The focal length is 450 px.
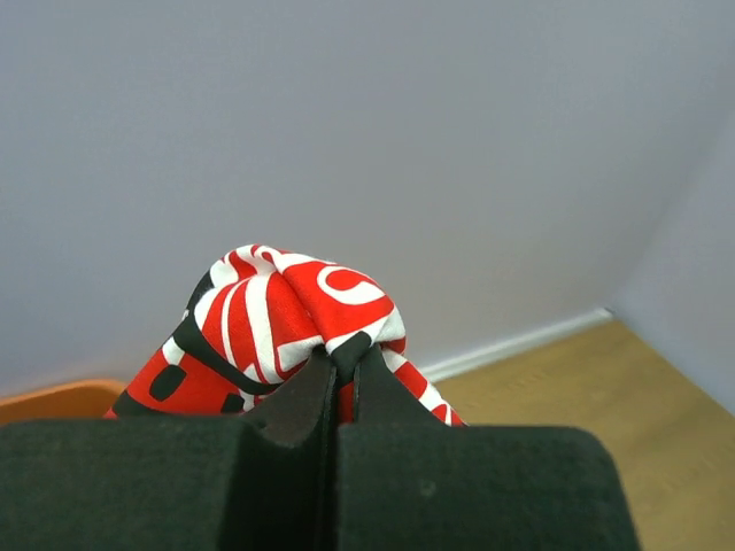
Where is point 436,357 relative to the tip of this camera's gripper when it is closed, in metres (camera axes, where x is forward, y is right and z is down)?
(0.638, 0.123, 0.115)

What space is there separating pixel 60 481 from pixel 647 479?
82.0 centimetres

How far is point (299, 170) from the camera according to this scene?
0.46 meters

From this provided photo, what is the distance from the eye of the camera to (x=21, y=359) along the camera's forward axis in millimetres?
459

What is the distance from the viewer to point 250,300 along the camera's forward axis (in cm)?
14.6

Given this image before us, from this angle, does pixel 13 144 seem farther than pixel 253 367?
Yes

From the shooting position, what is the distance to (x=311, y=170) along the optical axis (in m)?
0.47

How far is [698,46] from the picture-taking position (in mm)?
608

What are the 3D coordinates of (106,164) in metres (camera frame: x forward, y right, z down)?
(0.380, -0.226, -0.099)

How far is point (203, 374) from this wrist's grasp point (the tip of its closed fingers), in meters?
0.05

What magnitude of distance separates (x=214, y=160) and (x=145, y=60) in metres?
0.10

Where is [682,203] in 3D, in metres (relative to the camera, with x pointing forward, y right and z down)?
(0.820, 0.576, -0.143)

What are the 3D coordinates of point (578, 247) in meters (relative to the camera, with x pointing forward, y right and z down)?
(0.773, 0.359, -0.058)

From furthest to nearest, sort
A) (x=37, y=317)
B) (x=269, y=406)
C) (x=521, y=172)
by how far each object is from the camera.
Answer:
(x=521, y=172)
(x=37, y=317)
(x=269, y=406)

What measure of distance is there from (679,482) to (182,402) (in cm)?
78.1

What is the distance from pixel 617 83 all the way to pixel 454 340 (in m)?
0.45

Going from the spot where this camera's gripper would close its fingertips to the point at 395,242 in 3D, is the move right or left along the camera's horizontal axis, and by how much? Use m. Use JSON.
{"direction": "right", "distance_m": 0.039}

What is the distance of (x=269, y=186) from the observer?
1.500 feet

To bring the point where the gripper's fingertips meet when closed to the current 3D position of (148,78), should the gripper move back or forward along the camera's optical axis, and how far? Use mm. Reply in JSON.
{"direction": "forward", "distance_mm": 207}

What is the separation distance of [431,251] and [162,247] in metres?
0.34

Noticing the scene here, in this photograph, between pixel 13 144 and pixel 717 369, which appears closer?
pixel 13 144

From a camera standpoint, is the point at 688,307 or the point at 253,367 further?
the point at 688,307

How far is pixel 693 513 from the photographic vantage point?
0.63 meters

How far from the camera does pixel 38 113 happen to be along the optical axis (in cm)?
34.0

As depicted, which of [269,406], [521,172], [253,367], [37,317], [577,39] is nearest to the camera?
[269,406]

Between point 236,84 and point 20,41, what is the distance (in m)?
0.15

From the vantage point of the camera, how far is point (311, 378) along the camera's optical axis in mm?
99
